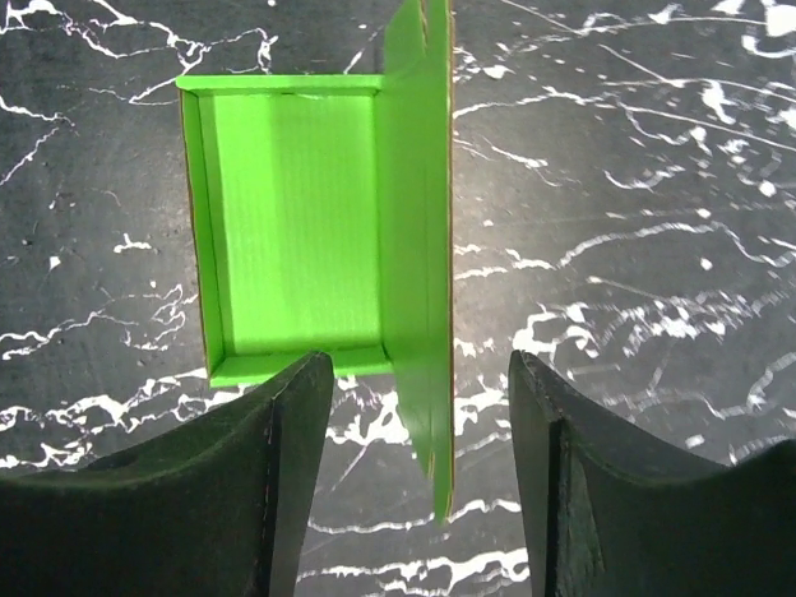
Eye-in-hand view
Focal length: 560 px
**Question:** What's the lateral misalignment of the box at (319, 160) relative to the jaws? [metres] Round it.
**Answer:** 0.05 m left, roughly.

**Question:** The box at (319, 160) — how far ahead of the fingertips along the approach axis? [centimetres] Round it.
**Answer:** About 13 cm along the axis.

